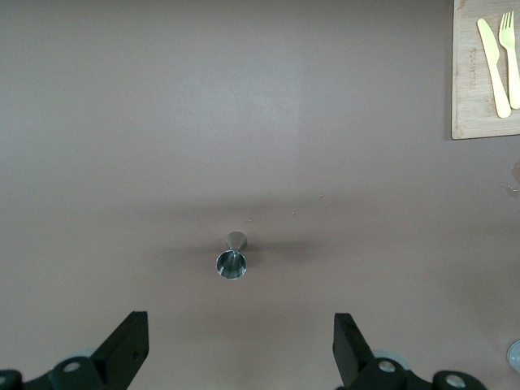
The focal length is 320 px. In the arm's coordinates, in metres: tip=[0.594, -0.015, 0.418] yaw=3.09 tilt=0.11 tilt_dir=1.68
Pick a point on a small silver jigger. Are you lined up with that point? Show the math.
Small silver jigger: at (231, 264)
Where the gripper would land: (252, 186)
Error right in the image ≈ -0.035 m
Error up in the image ≈ -0.111 m
Image right, in the arm's axes = (cos(yaw), sin(yaw)) = (cos(3.09), sin(3.09)) = (-0.999, 0.052)
Image up, in the arm's axes = (-sin(yaw), cos(yaw)) = (-0.052, -0.999)
Move = error right * image right + error up * image up = -0.035 * (-0.999, 0.052) + (-0.111) * (-0.052, -0.999) = (0.041, 0.109) m
Target = tip + move = (0.594, -0.015) + (0.041, 0.109) = (0.635, 0.094) m
Distance to move = sqrt(0.041^2 + 0.109^2) = 0.116 m
Lined up (within 0.02 m)? 0.116 >= 0.02, so no
